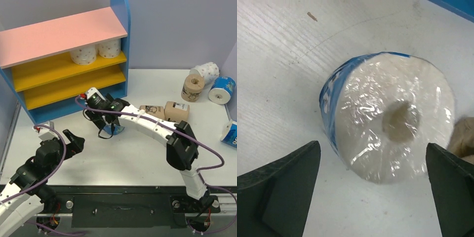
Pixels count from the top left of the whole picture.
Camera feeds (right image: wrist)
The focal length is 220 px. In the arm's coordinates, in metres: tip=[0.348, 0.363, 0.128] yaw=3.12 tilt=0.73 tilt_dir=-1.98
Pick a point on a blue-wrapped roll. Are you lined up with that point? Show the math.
Blue-wrapped roll: at (391, 134)
Spot straight below the gripper: (365, 137)
Offset right in the picture ≈ 0.020 m
Offset up in the picture ≈ 0.001 m
Picture right, in the arm's axes = (cos(yaw), sin(yaw)) = (cos(3.12), sin(3.12)) = (-1.000, 0.022)
Picture up, in the arm's axes = (-sin(yaw), cos(yaw)) = (-0.022, -1.000)
Move = offset right × picture right + offset up × picture up = 0.020 × (-1.000, 0.022) + 0.001 × (-0.022, -1.000) = (-0.020, -0.001) m
Goal = tip + move = (0.348, 0.363) + (-0.020, -0.001) = (0.328, 0.362) m
Distance to move = √((-0.020)² + (-0.001)²) = 0.02002 m
Lined up (within 0.02 m)? 0.02002 ≥ 0.02, so no
